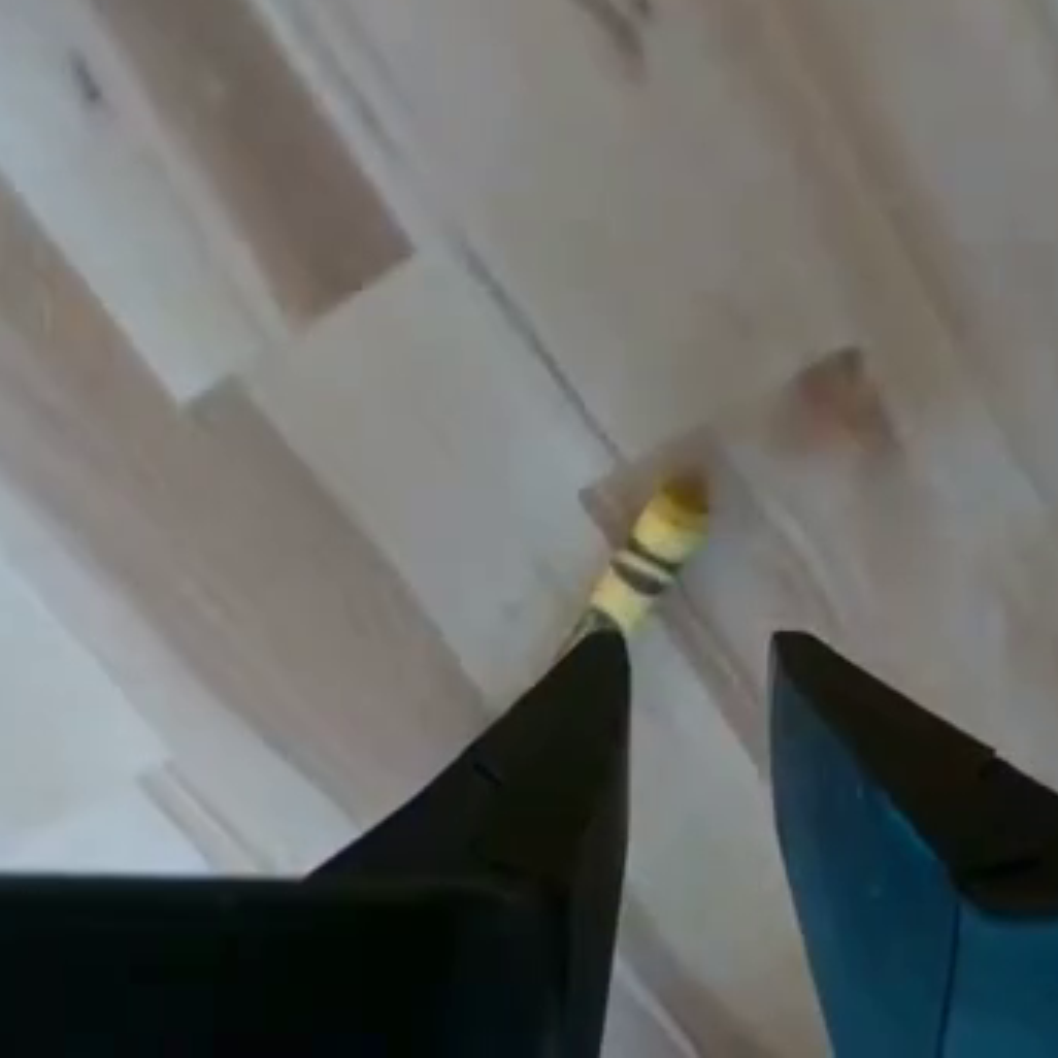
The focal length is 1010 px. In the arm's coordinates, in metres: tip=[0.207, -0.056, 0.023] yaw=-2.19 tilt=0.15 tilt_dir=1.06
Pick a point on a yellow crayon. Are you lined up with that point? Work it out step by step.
Yellow crayon: at (648, 552)
Spot straight below the gripper: (727, 548)
Gap right in the picture: about -0.011 m
Gap up in the picture: about 0.000 m
Picture right, in the arm's axes = (cos(yaw), sin(yaw)) = (cos(-2.19), sin(-2.19)) = (-0.580, -0.814)
Picture up, in the arm's axes = (-sin(yaw), cos(yaw)) = (0.814, -0.580)
Move = gap right * picture right + gap up * picture up = -0.011 * (-0.580, -0.814) + 0.000 * (0.814, -0.580) = (0.006, 0.009) m
New position = tip + move = (0.207, -0.056) + (0.006, 0.009) = (0.213, -0.047) m
Distance to move = sqrt(0.006^2 + 0.009^2) = 0.011 m
Lined up (within 0.02 m)? 0.011 < 0.02, so yes
